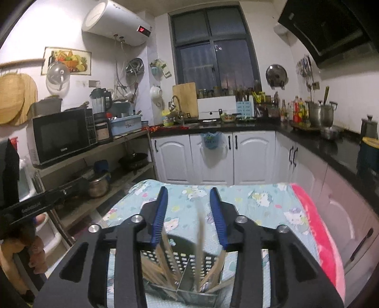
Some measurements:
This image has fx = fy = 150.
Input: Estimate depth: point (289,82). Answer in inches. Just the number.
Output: 52.2
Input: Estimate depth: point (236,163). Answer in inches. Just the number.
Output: 52.9
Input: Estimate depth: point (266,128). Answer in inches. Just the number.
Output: 45.5
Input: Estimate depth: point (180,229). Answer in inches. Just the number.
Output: 16.1
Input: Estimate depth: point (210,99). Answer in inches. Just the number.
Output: 69.1
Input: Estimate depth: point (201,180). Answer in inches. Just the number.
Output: 59.9
